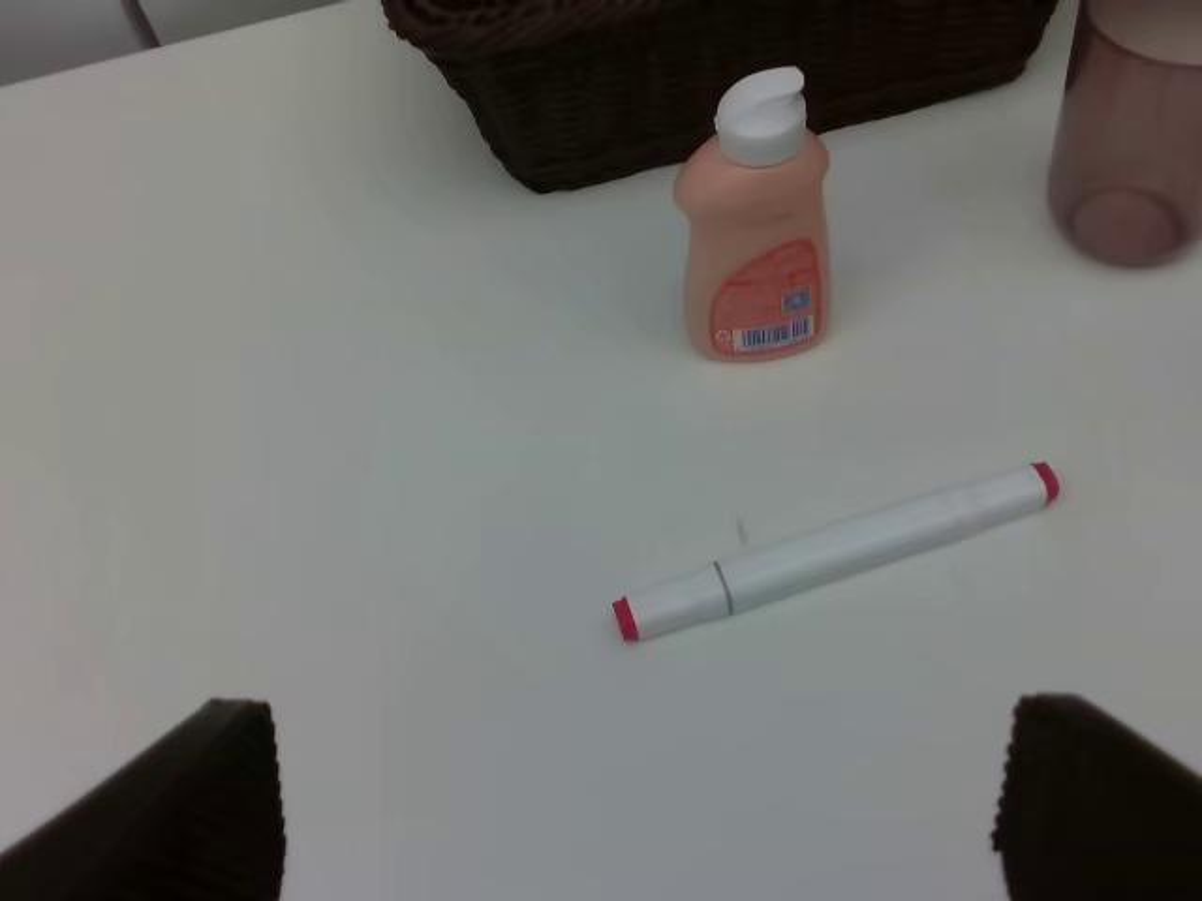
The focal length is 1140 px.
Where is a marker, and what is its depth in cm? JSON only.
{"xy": [838, 549], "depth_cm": 38.3}
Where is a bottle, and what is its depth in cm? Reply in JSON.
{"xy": [757, 256], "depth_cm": 40.1}
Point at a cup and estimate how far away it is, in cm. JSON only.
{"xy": [1127, 143], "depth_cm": 40.4}
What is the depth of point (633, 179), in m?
0.511
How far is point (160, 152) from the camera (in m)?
0.553
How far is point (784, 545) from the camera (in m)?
0.388
